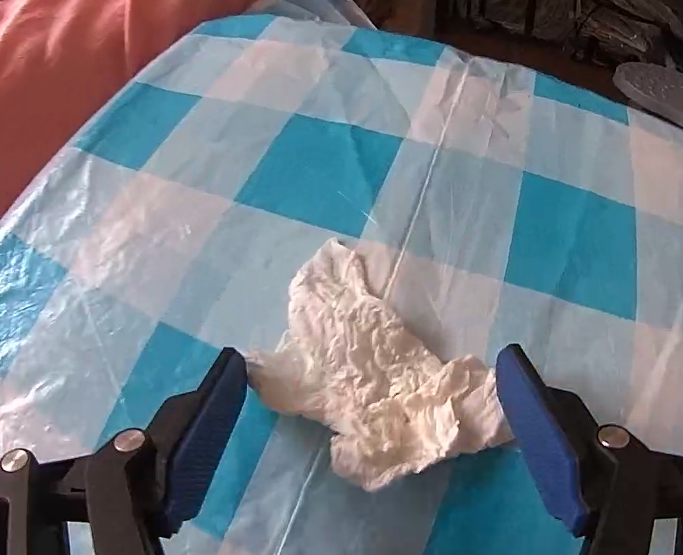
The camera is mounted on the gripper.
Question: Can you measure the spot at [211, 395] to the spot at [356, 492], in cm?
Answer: approximately 5.1 cm

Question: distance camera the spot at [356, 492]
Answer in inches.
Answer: approximately 4.4 in

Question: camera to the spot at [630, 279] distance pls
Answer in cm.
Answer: approximately 13.5 cm

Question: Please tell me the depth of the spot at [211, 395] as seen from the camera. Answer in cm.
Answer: approximately 9.3 cm

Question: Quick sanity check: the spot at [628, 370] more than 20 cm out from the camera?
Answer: no

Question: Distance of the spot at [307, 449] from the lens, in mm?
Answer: approximately 118 mm

